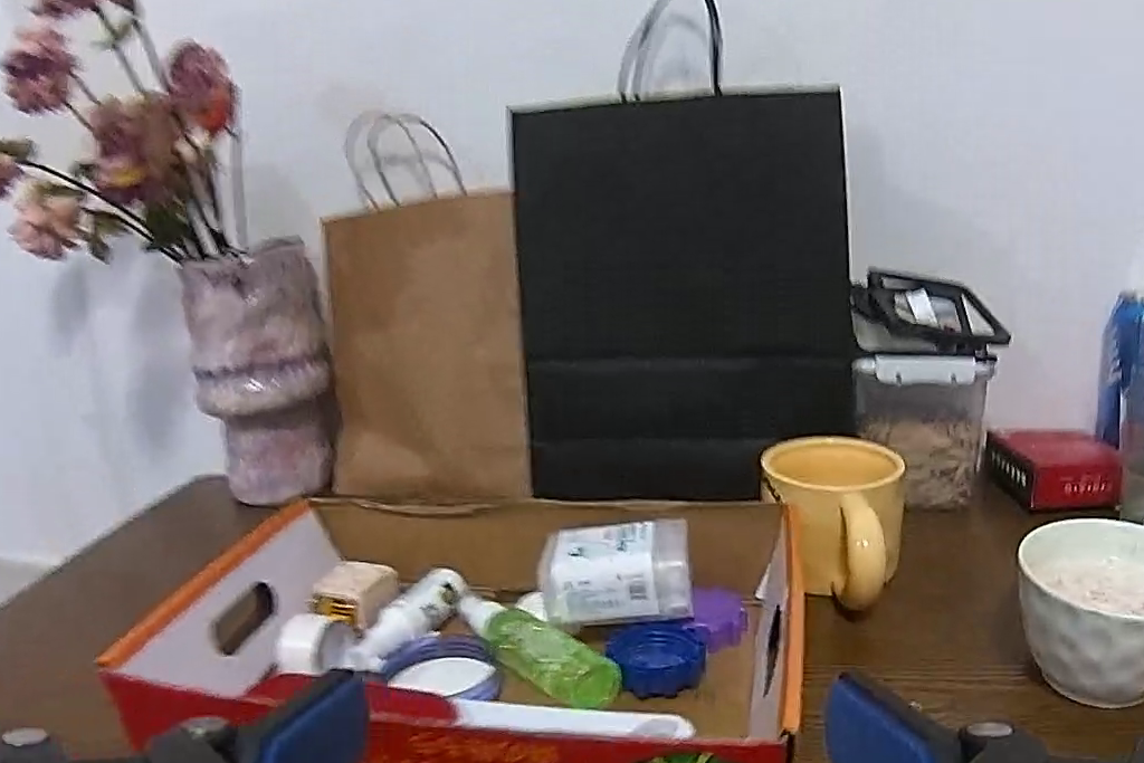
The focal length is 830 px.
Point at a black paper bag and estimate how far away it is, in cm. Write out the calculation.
Location: (688, 291)
Edges: (520, 304), (850, 284)
Apparent size = √((850 - 520)² + (304 - 284)²) = 331 px
Physical size ≈ 25.1 cm
Depth = focal length · physical size / apparent size = 830 · 25.1 / 331 = 62.9 cm
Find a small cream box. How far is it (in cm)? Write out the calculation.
Location: (353, 589)
Edges: (315, 584), (392, 600)
Apparent size = √((392 - 315)² + (600 - 584)²) = 79 px
Physical size ≈ 5.1 cm
Depth = focal length · physical size / apparent size = 830 · 5.1 / 79 = 53.6 cm
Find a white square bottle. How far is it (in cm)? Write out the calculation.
Location: (618, 572)
Edges: (538, 579), (689, 567)
Apparent size = √((689 - 538)² + (579 - 567)²) = 151 px
Physical size ≈ 8.4 cm
Depth = focal length · physical size / apparent size = 830 · 8.4 / 151 = 46.2 cm
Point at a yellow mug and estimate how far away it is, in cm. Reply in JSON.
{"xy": [836, 514], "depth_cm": 49.0}
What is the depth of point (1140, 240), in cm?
59.7
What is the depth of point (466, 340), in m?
0.690
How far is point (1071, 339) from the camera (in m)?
0.646
